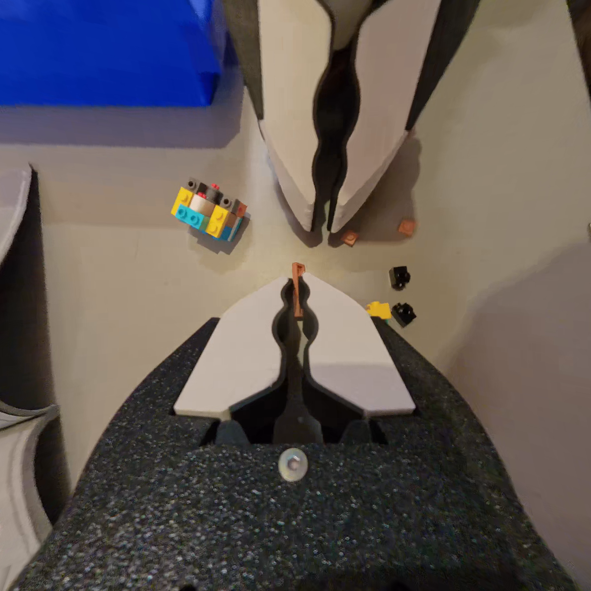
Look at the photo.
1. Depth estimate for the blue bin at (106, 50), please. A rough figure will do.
around 14 cm
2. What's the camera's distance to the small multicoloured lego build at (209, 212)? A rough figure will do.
around 14 cm
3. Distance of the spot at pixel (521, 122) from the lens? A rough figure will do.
around 16 cm
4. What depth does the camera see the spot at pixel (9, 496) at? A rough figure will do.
around 12 cm
